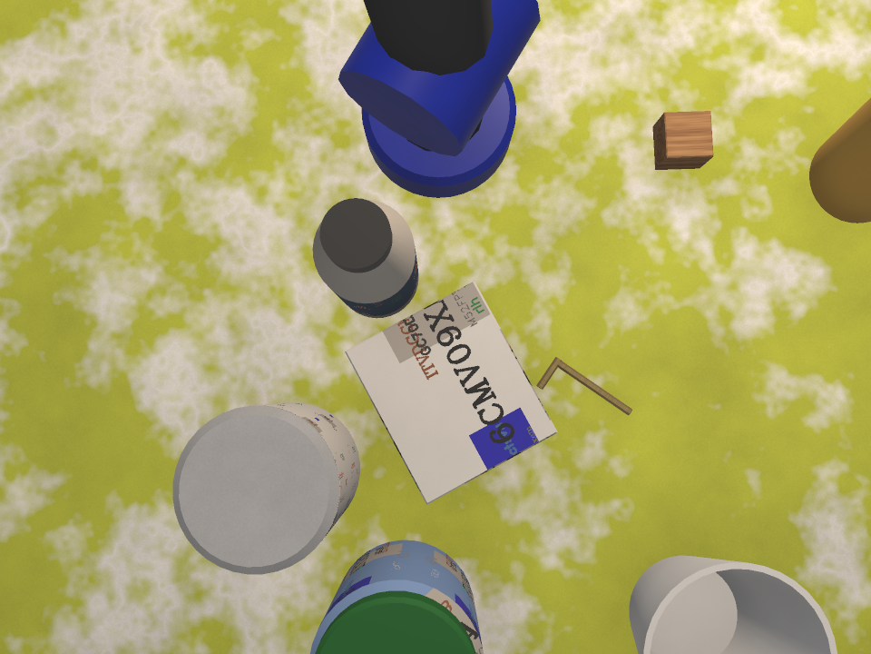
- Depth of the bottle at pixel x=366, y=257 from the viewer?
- about 35.3 centimetres
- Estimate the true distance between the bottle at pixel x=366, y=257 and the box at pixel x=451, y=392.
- about 12.3 centimetres
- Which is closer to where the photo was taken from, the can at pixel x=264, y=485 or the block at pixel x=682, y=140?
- the can
